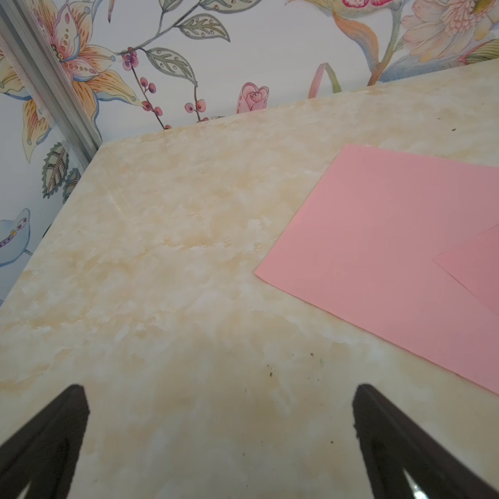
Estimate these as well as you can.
To point right at the pink paper near column 392, row 206, I need to shift 14.6 cm right and 0.7 cm up.
Measured from the camera, the pink paper near column 392, row 206 is 23.7 cm away.
